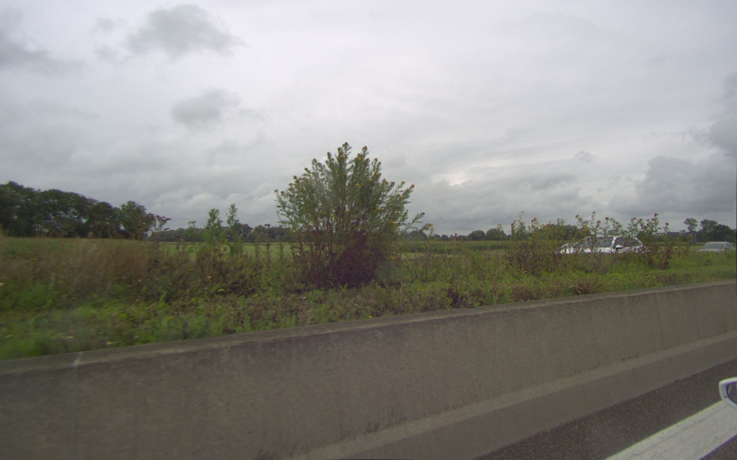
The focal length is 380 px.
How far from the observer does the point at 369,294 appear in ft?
12.0

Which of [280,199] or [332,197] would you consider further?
[332,197]

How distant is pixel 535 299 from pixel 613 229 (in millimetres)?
6538

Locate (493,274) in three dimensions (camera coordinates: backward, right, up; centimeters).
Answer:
(-536, 173, -57)

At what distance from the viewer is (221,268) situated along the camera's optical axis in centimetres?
408

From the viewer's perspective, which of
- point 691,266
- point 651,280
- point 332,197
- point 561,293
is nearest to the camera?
point 561,293

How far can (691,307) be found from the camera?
15.1ft

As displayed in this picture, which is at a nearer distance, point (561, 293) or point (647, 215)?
point (561, 293)

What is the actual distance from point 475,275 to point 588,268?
2919 millimetres

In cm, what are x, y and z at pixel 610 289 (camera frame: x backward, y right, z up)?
(-430, 272, -62)

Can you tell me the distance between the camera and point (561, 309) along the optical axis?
331 centimetres

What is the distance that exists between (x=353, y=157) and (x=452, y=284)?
72.3 inches

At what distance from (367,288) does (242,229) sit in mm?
1573

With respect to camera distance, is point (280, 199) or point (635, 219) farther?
point (635, 219)

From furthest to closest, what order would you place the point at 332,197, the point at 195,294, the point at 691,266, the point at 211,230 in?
the point at 691,266 → the point at 332,197 → the point at 211,230 → the point at 195,294

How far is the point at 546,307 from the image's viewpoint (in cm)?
318

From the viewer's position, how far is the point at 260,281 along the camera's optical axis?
397cm

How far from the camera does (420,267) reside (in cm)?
497

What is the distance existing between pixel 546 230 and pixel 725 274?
255 centimetres

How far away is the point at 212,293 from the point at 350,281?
1.43 m

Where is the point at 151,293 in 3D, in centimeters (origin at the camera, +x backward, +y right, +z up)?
(-323, -188, -50)

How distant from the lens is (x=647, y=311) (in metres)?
4.01

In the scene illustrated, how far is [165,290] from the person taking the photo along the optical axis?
3.33 metres
